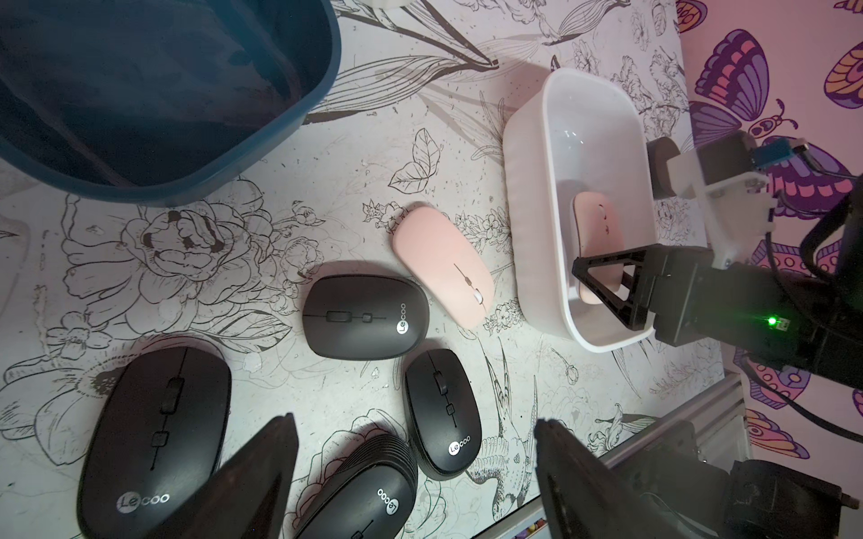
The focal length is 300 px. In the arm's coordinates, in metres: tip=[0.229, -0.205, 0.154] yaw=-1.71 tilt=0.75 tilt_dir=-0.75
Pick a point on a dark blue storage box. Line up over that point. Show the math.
Dark blue storage box: at (151, 94)
Where the gripper would land: (323, 361)
Offset right in the image: about -0.110 m
Offset up in the image: about 0.160 m
Image right, in the arm's axes = (cos(yaw), sin(yaw)) = (cos(-1.71), sin(-1.71)) = (-0.139, -0.990)
Image up, in the arm's axes = (-sin(yaw), cos(yaw)) = (0.990, -0.139)
Move = offset right * image right + offset up * image up = -0.110 * (-0.139, -0.990) + 0.160 * (0.990, -0.139) = (0.174, 0.087) m
Goal = tip + move = (0.229, -0.205) + (0.174, 0.087) = (0.403, -0.118) m
Length of the move = sqrt(0.174^2 + 0.087^2) = 0.195 m
Lined up before moving (within 0.02 m)? 0.195 >= 0.02, so no
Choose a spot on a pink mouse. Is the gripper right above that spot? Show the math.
Pink mouse: at (438, 255)
Where the gripper would land: (323, 361)
Offset right in the image: about 0.085 m
Offset up in the image: about 0.077 m
Image right, in the arm's axes = (cos(yaw), sin(yaw)) = (cos(-1.71), sin(-1.71)) = (-0.139, -0.990)
Image up, in the arm's axes = (-sin(yaw), cos(yaw)) = (0.990, -0.139)
Move = offset right * image right + offset up * image up = 0.085 * (-0.139, -0.990) + 0.077 * (0.990, -0.139) = (0.064, -0.095) m
Goal = tip + move = (0.229, -0.205) + (0.064, -0.095) = (0.293, -0.300) m
Length of the move = sqrt(0.064^2 + (-0.095)^2) = 0.115 m
Lined up (within 0.02 m)? 0.115 >= 0.02, so no
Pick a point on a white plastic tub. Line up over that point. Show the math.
White plastic tub: at (573, 137)
Where the gripper would land: (323, 361)
Offset right in the image: about 0.278 m
Offset up in the image: about 0.224 m
Image right, in the arm's axes = (cos(yaw), sin(yaw)) = (cos(-1.71), sin(-1.71)) = (-0.139, -0.990)
Image up, in the arm's axes = (-sin(yaw), cos(yaw)) = (0.990, -0.139)
Move = offset right * image right + offset up * image up = 0.278 * (-0.139, -0.990) + 0.224 * (0.990, -0.139) = (0.183, -0.306) m
Goal = tip + move = (0.229, -0.205) + (0.183, -0.306) = (0.412, -0.511) m
Length of the move = sqrt(0.183^2 + (-0.306)^2) = 0.357 m
Lined up before moving (within 0.02 m)? 0.357 >= 0.02, so no
